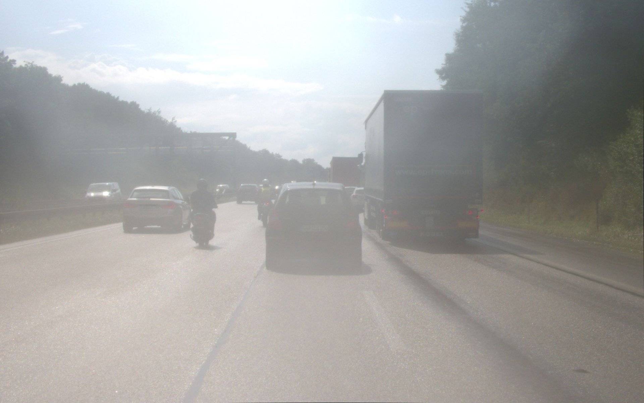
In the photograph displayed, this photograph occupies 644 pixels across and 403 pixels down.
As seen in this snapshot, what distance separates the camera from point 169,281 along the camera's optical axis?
59.5 feet

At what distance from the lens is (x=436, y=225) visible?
2957 centimetres

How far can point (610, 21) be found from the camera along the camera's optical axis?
48.6 meters

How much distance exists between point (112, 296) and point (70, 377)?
672cm

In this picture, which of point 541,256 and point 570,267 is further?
point 541,256

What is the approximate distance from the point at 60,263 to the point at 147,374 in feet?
43.2

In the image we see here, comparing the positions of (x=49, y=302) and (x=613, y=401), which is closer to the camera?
(x=613, y=401)

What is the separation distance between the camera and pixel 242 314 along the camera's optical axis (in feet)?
43.8

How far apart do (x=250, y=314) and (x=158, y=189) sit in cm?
2273

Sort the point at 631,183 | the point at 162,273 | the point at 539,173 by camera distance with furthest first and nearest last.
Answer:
the point at 539,173, the point at 631,183, the point at 162,273

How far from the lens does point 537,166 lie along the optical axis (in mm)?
71052

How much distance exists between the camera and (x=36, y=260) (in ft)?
73.2

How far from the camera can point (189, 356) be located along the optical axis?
10.3 metres

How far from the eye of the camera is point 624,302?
15583mm

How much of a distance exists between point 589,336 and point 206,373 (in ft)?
14.6

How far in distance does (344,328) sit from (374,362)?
2.48 metres

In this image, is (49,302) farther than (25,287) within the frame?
No

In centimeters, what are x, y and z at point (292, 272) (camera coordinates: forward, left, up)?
(1983, 47, -129)

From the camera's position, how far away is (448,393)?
332 inches

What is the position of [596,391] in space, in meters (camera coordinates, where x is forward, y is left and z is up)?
(8.64, -2.08, -1.45)

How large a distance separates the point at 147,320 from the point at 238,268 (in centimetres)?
773

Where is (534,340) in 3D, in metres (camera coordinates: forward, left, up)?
(11.36, -2.12, -1.40)

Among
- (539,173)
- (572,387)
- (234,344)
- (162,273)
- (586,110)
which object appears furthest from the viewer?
(539,173)
